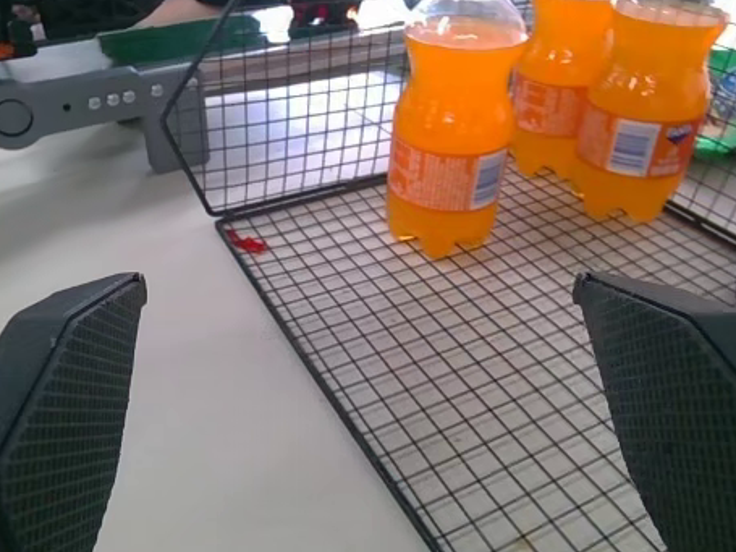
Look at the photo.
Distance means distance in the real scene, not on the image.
Measured point to point, the spot at 508,533 and the spot at 406,373 are 8.2 cm apart.
Seen from the camera, the spot at 508,533 lies at a depth of 23.4 cm.
The spot at 105,10 is at a depth of 36.0 cm.
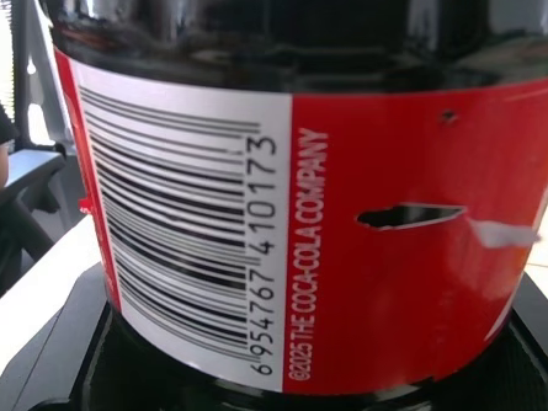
Measured point to point, the spot at 40,267 and the spot at 419,406 are 30.0 cm apart.
Seen from the camera, the spot at 40,267 lies at a depth of 30.8 cm.
The spot at 499,86 is at a depth of 5.0 cm.
